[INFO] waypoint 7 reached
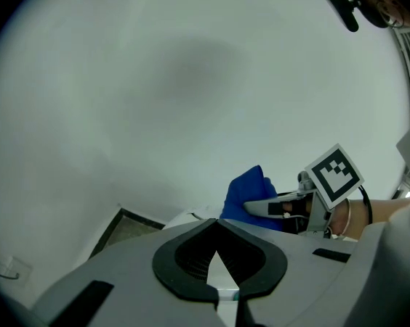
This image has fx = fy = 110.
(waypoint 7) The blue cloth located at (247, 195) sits 0.20 m from the camera.
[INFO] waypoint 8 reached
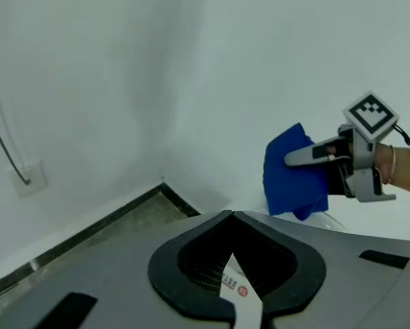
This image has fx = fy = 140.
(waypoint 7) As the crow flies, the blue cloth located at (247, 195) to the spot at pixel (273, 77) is 0.35 m.
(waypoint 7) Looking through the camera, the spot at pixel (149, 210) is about 0.56 m away.
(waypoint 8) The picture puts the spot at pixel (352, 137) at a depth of 0.14 m.
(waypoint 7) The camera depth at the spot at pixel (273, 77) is 0.24 m.
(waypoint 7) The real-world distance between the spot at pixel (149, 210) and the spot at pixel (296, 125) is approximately 0.79 m.
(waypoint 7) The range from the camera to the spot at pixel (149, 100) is 0.32 m.
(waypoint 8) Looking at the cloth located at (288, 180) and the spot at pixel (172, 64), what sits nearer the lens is the cloth located at (288, 180).
